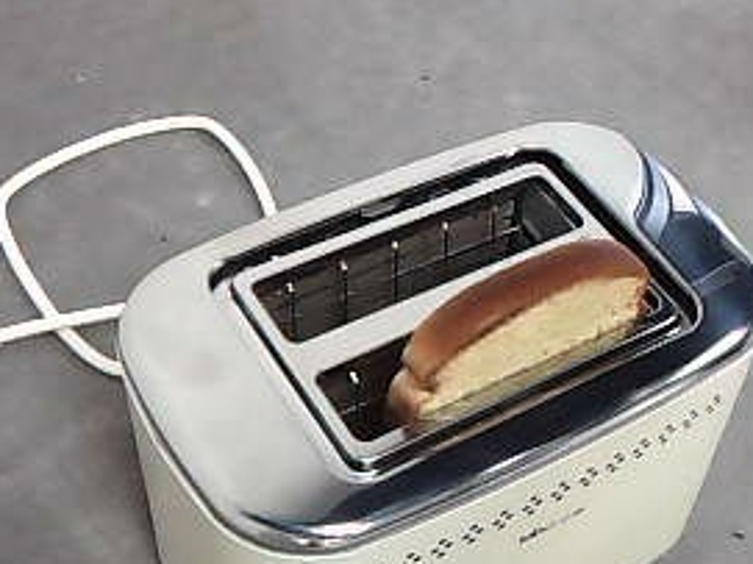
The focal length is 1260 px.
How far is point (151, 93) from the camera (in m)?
0.824
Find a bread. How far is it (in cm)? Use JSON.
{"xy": [562, 304], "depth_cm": 45.1}
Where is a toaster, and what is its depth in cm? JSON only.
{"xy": [309, 515], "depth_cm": 42.7}
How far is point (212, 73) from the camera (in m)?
0.842
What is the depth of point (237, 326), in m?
0.471
